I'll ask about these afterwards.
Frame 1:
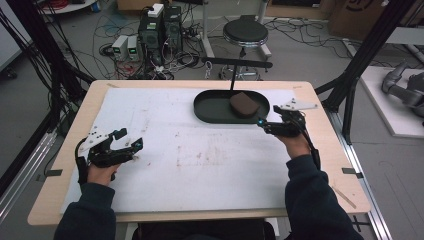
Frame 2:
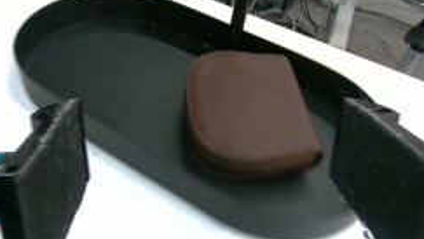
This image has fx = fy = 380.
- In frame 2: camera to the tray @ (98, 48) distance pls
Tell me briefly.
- 34.2 centimetres.
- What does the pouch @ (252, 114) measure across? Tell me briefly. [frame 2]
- Roughly 8.5 centimetres.
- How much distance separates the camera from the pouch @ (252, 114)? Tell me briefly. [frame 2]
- Depth: 25.3 centimetres.
